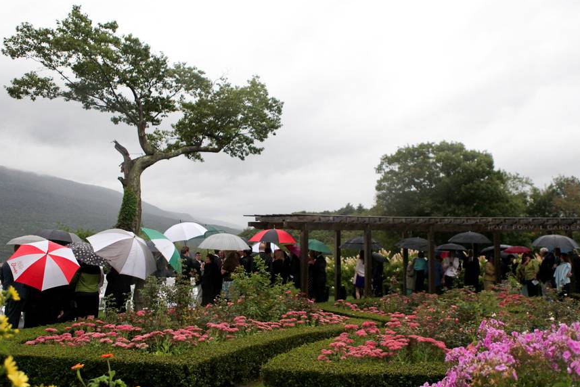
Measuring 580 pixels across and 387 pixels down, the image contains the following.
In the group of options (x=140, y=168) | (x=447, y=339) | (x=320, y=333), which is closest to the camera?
(x=447, y=339)

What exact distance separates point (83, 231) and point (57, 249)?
15.9 meters

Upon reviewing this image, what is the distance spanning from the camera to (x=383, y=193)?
36.8 metres

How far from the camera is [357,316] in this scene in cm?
991

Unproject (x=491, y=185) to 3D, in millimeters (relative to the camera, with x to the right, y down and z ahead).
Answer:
(13418, -563, 34097)

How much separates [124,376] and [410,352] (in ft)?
10.6

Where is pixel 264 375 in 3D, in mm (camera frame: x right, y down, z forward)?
(-274, 1938, 5477)

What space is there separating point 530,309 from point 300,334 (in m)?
3.76

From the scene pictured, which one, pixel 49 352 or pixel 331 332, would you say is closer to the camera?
pixel 49 352

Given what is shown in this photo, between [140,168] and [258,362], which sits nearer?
[258,362]

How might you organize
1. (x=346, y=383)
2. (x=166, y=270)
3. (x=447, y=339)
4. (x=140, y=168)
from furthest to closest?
(x=140, y=168) → (x=166, y=270) → (x=447, y=339) → (x=346, y=383)

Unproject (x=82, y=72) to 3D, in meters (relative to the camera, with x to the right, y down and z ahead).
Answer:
(-9.62, -5.62, 23.73)

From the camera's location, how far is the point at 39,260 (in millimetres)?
6701

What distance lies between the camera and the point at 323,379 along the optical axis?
519 centimetres

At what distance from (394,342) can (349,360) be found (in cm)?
55

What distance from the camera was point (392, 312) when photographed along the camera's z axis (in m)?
10.3

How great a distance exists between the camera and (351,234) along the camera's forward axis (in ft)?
122

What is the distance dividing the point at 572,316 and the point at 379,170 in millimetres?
31219

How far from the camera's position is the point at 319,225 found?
13.0m

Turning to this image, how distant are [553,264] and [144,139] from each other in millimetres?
20122

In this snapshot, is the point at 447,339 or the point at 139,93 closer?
the point at 447,339

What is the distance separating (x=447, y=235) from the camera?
33.3 metres

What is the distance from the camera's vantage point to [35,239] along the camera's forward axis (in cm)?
810
